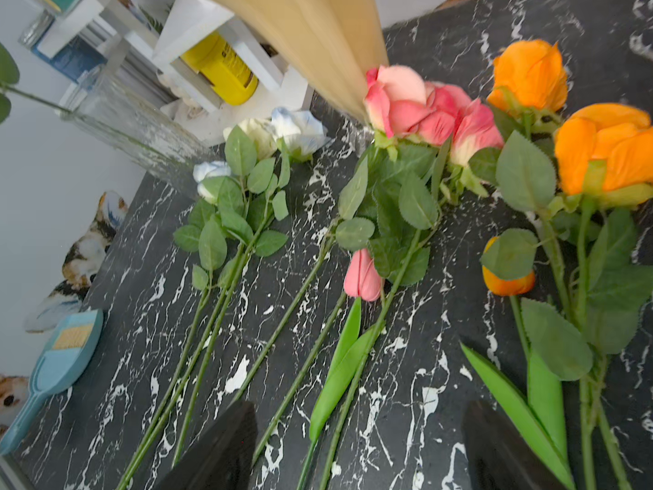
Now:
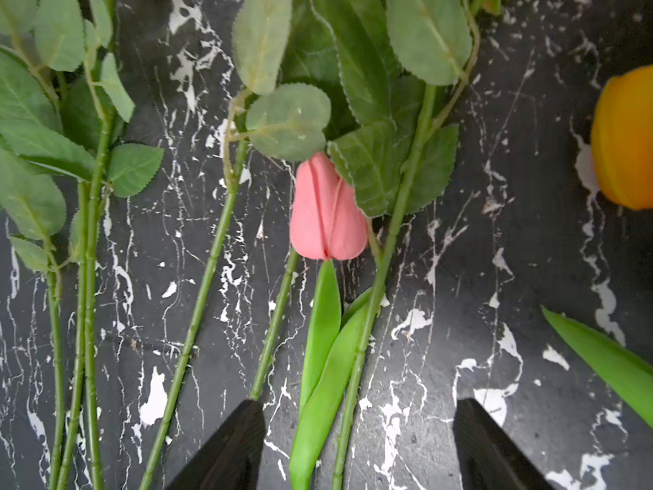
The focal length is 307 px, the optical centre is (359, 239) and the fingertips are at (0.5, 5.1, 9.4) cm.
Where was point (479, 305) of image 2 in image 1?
[431, 339]
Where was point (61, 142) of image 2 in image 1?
[243, 223]
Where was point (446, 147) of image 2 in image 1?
[424, 257]
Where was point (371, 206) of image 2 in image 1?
[381, 271]
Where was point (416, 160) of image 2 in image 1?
[408, 259]
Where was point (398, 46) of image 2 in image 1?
[402, 211]
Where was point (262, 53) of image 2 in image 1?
[350, 203]
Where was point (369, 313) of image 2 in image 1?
[374, 333]
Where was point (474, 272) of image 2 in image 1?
[431, 321]
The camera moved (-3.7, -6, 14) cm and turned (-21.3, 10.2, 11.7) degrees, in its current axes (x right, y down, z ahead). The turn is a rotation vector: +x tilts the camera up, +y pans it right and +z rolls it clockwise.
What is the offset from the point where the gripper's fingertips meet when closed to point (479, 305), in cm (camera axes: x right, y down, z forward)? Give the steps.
Same point in image 1: (431, 339)
Lens distortion: small
Corrected for the turn = (431, 339) rotated by (21.3, -10.2, -11.7) degrees = (379, 211)
Disparity in x = 379 - 479 = -100 px
Pixels from centre = 379 - 359 = 20 px
Depth = (focal length * move right - pixels from centre * move ahead) / disparity = (307 * (-3.7) - 20 * 14) / (-100) = (-1135.9 - 280) / (-100) = -1415.9 / (-100) = 14.2 cm
Right of the camera: about 5.5 cm
Down from the camera: about 2.9 cm
Offset = (right, down, depth) - fingertips = (5.5, 2.9, 14.2) - (0.5, 5.1, 9.4) = (5.0, -2.2, 4.8) cm
If I closed now, would that point be between the fingertips? no
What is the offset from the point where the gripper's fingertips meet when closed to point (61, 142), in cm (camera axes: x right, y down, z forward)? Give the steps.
Same point in image 1: (243, 223)
Lens distortion: small
Corrected for the turn = (243, 223) rotated by (21.3, -10.2, -11.7) degrees = (148, 130)
Disparity in x = 148 - 61 = 87 px
Pixels from centre = 148 - 359 = -211 px
Depth = (focal length * move right - pixels from centre * move ahead) / disparity = (307 * (-3.7) - (-211) * 14) / 87 = (-1135.9 - (-2954)) / 87 = 1818.1 / 87 = 20.9 cm
Right of the camera: about -20.3 cm
Down from the camera: about -6.1 cm
Offset = (right, down, depth) - fingertips = (-20.3, -6.1, 20.9) - (0.5, 5.1, 9.4) = (-20.8, -11.2, 11.5) cm
If I closed now, would that point be between the fingertips? no
